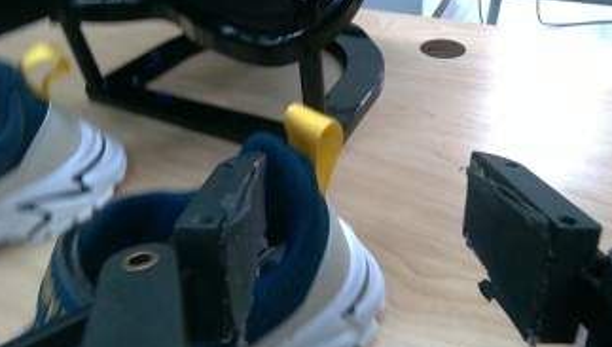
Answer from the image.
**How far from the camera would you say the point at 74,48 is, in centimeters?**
38.5

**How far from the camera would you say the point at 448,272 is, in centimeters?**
23.6

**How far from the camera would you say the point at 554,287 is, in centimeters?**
7.0

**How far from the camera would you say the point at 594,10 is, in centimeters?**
178.9

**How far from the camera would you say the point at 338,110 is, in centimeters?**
34.8

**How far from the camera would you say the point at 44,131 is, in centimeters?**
26.2

